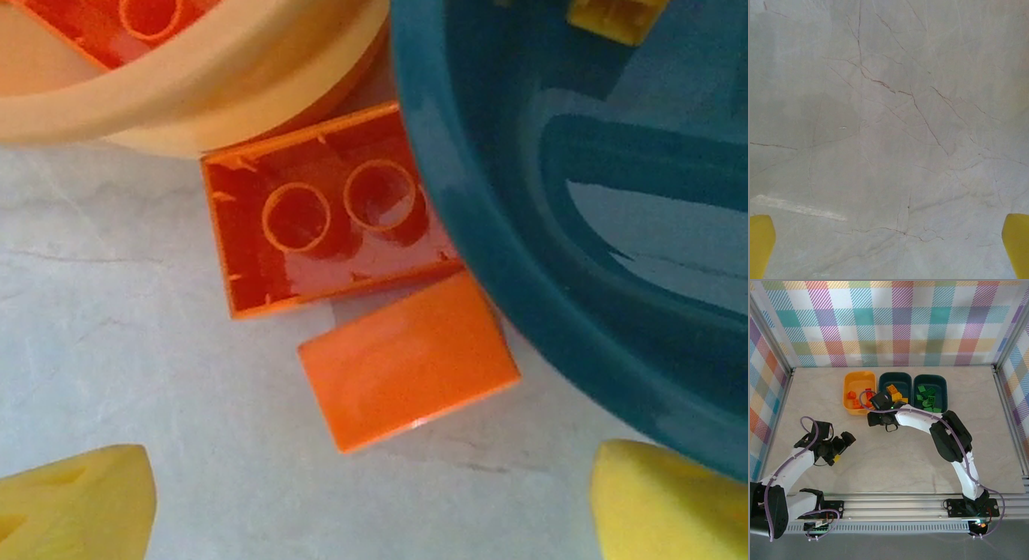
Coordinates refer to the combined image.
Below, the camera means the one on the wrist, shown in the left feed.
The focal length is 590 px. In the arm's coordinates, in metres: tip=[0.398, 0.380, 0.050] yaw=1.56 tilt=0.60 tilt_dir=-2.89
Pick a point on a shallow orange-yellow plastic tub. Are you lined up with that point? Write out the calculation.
Shallow orange-yellow plastic tub: pixel (188, 93)
Where the gripper would land if lowered vertically: (396, 436)
Gap right in the picture ≈ -0.016 m
Gap up in the picture ≈ 0.051 m
Picture right, in the arm's axes = (cos(yaw), sin(yaw)) = (cos(1.56), sin(1.56)) = (0.011, 1.000)
Picture up, in the arm's axes = (-sin(yaw), cos(yaw)) = (-1.000, 0.011)
Move = gap right × picture right + gap up × picture up = -0.016 × (0.011, 1.000) + 0.051 × (-1.000, 0.011) = (-0.051, -0.015) m
New position = tip + move = (0.398, 0.380) + (-0.051, -0.015) = (0.347, 0.365) m
Distance to move = √((-0.051)² + (-0.015)²) = 0.053 m
Lined up (within 0.02 m)? 0.053 ≥ 0.02, so no
